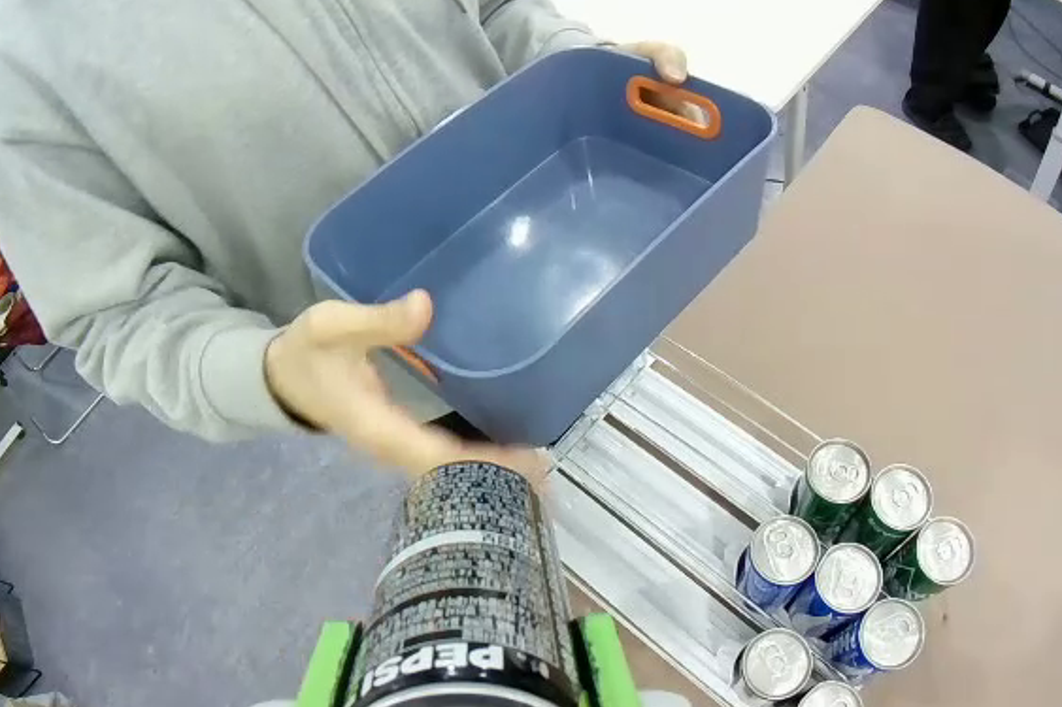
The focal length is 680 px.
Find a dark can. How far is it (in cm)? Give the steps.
Pixel: (464, 634)
Edges: (349, 678), (572, 648)
Apparent size = √((572 - 349)² + (678 - 648)²) = 225 px
Real size ≈ 4.1 cm
Distance from the camera = focal length · real size / apparent size = 680 · 4.1 / 225 = 12.4 cm
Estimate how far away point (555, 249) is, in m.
0.49
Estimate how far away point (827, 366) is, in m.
0.63
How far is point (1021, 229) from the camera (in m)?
0.61
